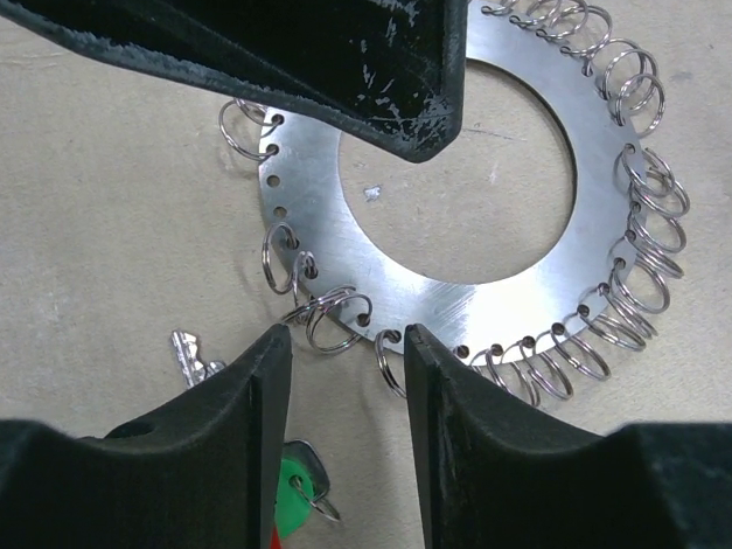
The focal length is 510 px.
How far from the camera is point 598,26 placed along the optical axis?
0.21m

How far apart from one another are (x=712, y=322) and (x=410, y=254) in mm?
112

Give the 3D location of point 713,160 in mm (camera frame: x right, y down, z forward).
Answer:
(135, -44, 199)

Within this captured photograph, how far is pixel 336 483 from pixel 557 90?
6.42 inches

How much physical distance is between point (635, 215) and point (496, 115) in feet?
0.21

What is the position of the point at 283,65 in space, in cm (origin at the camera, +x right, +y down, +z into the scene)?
(-1.3, -3.3, 8.1)

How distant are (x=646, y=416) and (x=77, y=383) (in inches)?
7.24

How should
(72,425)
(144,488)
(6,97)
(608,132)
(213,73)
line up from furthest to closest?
(608,132) → (6,97) → (72,425) → (213,73) → (144,488)

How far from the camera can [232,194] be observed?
0.17 meters

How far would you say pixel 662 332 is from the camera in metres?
0.18

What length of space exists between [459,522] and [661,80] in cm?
20.1

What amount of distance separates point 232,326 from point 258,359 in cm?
5.3

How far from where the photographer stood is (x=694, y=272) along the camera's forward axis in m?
0.19

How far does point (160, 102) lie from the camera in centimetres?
17.4

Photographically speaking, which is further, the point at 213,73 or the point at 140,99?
the point at 140,99

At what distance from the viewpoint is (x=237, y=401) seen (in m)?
0.09

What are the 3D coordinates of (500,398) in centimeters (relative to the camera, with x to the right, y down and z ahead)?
(2.4, 2.2, 9.1)

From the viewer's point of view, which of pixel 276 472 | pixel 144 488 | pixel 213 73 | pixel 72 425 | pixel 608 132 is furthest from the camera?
pixel 608 132

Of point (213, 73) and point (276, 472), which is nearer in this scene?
point (213, 73)

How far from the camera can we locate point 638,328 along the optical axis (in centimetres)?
17.8

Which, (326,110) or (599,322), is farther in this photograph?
(599,322)

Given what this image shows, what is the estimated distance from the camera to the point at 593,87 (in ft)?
0.65

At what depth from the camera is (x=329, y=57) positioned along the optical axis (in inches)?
3.21
